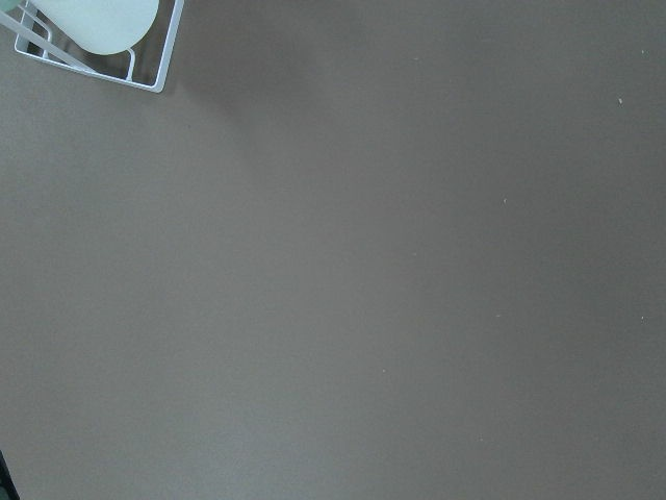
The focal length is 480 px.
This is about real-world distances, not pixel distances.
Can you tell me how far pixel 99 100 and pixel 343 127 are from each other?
0.219 m

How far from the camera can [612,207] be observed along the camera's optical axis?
1.376 feet

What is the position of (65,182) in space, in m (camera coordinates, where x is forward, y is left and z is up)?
(0.435, 0.241, 0.063)

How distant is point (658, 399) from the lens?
0.425m

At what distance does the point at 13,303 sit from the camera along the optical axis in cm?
44.1

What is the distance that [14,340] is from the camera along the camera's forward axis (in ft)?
1.451

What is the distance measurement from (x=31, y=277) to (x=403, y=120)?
0.363m

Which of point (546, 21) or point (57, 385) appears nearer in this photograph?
point (546, 21)

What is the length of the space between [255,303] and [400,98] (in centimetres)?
22.1

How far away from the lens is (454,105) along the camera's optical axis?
1.379ft

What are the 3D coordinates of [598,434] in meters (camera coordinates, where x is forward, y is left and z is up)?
(0.428, -0.235, -0.161)

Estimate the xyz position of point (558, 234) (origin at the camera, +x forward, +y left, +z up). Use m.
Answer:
(0.422, -0.196, 0.016)

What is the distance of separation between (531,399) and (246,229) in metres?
0.294

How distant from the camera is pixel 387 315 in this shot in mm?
430

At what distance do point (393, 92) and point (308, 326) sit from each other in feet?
0.719

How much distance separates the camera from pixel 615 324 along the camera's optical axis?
0.424 metres

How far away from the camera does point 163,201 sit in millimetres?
432

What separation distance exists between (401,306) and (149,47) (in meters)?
0.318

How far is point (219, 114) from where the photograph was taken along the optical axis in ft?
1.402
